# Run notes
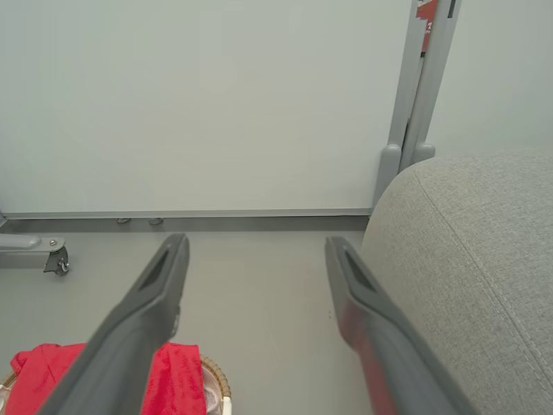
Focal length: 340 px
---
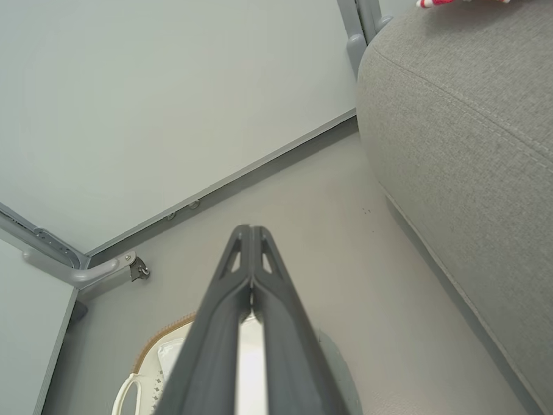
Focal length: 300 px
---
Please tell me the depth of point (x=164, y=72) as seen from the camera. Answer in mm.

667

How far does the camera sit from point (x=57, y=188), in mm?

789

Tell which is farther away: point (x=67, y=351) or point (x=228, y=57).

point (x=67, y=351)

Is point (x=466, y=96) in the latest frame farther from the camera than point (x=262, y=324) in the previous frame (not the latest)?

No.

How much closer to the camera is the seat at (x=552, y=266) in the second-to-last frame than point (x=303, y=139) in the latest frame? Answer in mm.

560

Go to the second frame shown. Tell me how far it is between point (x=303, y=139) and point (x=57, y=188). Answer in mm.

710

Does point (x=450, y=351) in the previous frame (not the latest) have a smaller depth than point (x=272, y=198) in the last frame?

Yes.

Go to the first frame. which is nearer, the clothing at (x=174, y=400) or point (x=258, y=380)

clothing at (x=174, y=400)

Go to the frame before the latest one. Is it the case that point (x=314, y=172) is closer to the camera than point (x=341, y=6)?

No.

